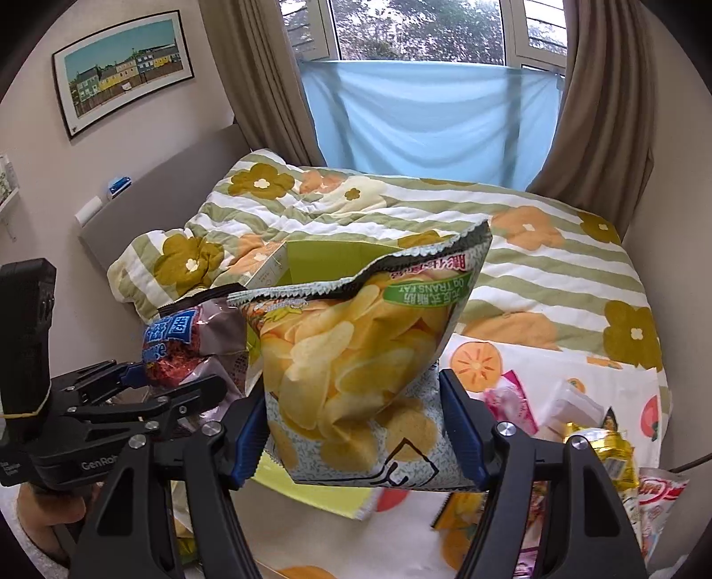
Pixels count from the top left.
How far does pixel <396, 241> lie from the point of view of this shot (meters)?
Looks like 0.84 m.

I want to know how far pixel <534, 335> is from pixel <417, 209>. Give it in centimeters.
Around 62 cm.

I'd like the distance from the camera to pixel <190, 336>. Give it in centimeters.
It's 15 cm away.

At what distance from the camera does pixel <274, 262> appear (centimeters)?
The depth is 38 cm.

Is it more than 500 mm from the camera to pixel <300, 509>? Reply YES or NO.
NO

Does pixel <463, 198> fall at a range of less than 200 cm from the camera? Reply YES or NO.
YES

